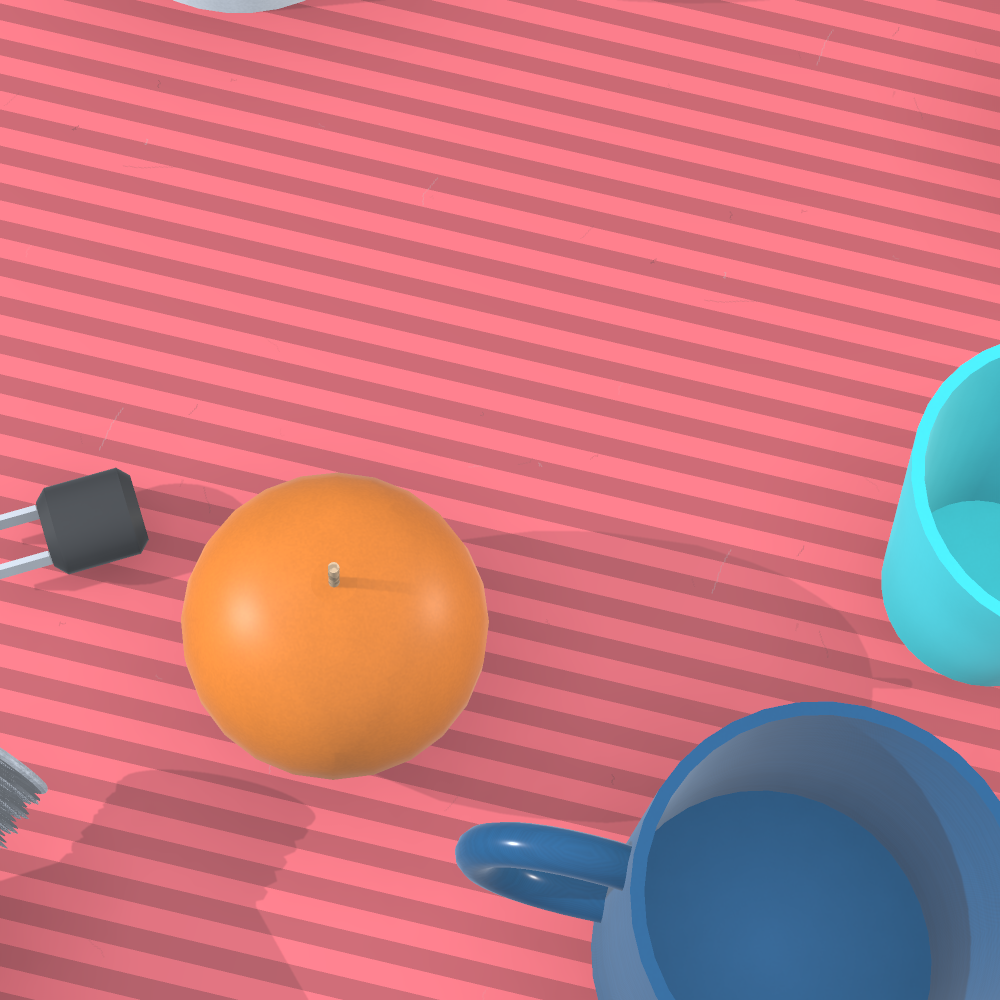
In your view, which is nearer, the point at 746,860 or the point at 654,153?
the point at 746,860

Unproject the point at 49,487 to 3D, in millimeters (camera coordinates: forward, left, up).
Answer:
(525, 113, 3)

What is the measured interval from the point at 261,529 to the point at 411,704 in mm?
52

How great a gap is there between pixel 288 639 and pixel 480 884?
7.3 cm

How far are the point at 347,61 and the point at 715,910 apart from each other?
256mm

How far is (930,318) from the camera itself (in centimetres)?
57.3

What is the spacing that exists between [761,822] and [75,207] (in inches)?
9.68

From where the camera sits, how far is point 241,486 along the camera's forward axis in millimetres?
544

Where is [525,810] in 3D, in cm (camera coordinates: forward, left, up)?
(51.9, -0.6, -7.7)

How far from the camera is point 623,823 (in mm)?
519

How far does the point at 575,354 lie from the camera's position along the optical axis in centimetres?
56.3

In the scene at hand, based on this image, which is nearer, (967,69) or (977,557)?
(977,557)

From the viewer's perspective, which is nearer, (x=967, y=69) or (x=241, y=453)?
(x=241, y=453)

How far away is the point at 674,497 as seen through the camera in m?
0.55

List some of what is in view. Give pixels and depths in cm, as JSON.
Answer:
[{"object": "charger", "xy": [82, 524], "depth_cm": 51.8}]

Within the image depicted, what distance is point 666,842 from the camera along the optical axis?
51.4cm

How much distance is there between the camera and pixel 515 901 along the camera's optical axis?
0.51 metres

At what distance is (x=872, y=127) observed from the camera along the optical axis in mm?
593
